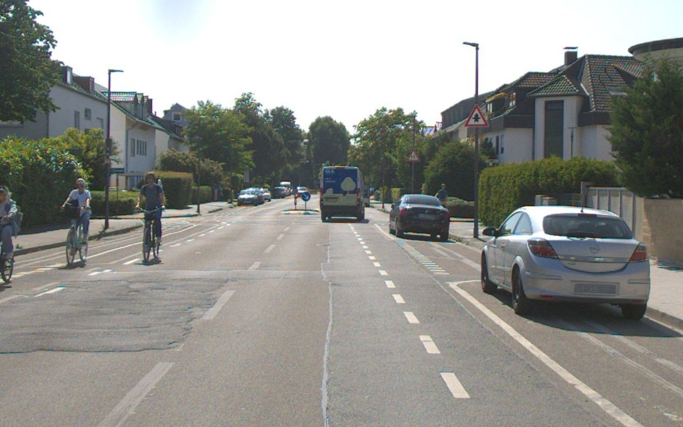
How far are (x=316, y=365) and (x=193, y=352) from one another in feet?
4.27

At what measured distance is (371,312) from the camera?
38.0 feet

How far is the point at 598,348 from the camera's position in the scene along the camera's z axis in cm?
947

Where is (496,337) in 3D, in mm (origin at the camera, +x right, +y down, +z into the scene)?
(1659, 1257, 9947)

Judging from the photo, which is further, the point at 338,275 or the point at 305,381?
the point at 338,275

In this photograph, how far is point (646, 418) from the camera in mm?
6475

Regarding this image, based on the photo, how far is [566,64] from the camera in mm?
67042

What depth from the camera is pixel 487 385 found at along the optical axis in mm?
7378

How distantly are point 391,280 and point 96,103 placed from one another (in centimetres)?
5654

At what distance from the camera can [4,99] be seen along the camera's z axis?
4160 cm

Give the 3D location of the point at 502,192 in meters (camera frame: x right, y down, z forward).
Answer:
(6.48, -0.82, 37.19)

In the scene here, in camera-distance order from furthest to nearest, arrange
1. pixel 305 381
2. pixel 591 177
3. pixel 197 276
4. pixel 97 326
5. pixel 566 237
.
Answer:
1. pixel 591 177
2. pixel 197 276
3. pixel 566 237
4. pixel 97 326
5. pixel 305 381

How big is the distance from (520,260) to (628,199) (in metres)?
12.5

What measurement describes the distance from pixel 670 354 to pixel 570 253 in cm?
252

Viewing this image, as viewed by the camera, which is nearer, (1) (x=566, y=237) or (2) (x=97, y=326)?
(2) (x=97, y=326)

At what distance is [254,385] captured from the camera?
723 cm

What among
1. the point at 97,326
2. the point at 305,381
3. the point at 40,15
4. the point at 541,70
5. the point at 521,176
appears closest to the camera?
the point at 305,381

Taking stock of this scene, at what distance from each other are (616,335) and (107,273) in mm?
9267

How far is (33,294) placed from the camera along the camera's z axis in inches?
540

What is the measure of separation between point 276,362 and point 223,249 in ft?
49.4

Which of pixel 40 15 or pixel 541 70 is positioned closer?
pixel 40 15

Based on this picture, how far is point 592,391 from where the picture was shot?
24.1ft

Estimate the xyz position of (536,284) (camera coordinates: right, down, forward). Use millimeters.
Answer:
(2481, 853, 11779)
